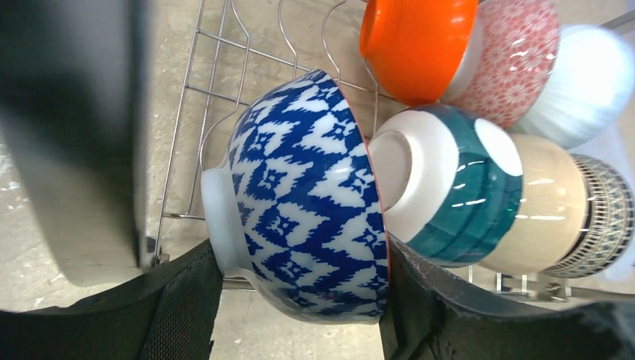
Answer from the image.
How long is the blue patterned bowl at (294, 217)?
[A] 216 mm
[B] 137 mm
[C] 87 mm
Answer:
C
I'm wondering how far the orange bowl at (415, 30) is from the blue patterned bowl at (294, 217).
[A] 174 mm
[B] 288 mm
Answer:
A
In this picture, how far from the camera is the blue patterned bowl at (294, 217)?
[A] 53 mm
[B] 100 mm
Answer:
B
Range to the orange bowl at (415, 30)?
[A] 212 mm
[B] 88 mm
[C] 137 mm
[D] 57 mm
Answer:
A
